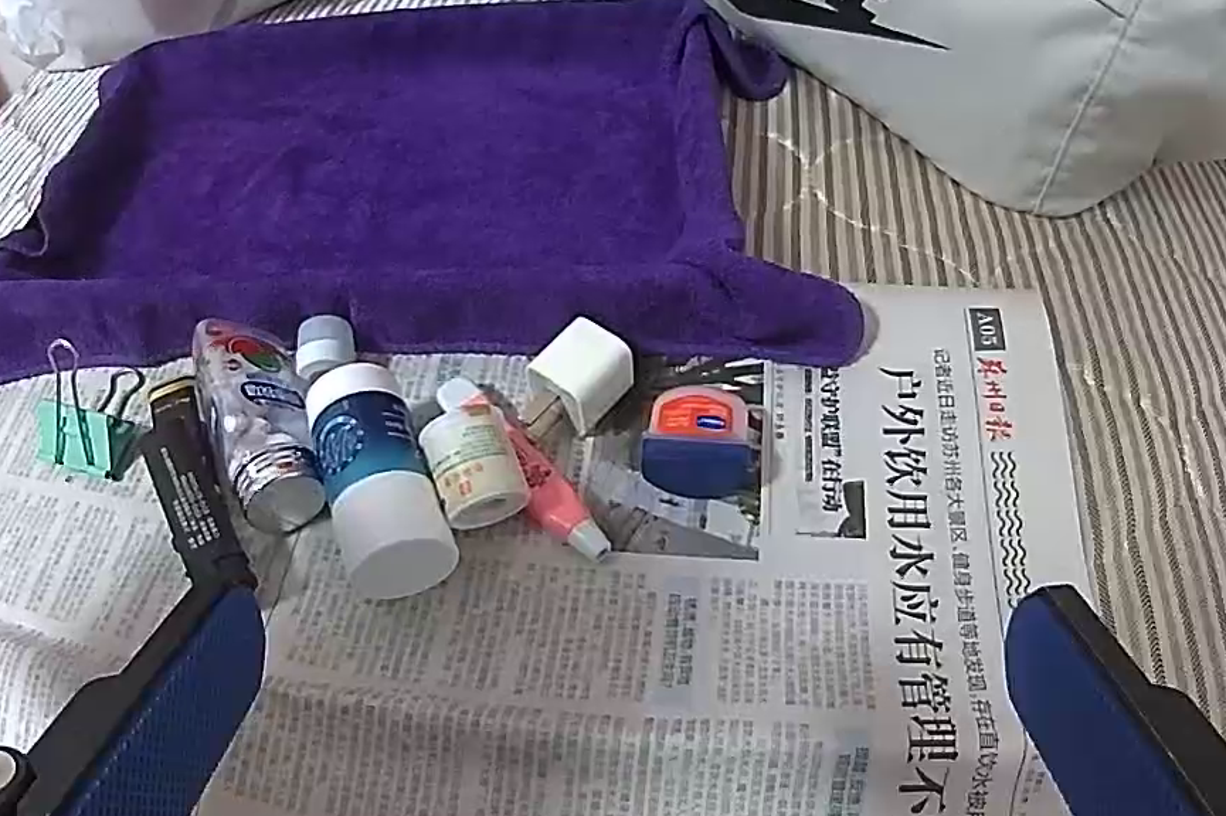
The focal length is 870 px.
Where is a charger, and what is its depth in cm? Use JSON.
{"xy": [583, 373], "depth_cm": 29.7}
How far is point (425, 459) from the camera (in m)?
0.276
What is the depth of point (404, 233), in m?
0.376
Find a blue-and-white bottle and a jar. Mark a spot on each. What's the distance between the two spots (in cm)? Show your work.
Blue-and-white bottle: at (372, 472), depth ≈ 26.2 cm
Jar: at (690, 438), depth ≈ 28.6 cm
Offset in the image plane ≈ 10.1 cm
Depth offset = 28.6 − 26.2 = 2.4 cm
Distance = √(offset in the image plane² + depth offset²) = √(10.1² + 2.4²) = 10.4 cm
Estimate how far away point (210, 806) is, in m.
0.214
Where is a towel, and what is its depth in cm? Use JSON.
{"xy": [391, 166], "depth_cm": 40.7}
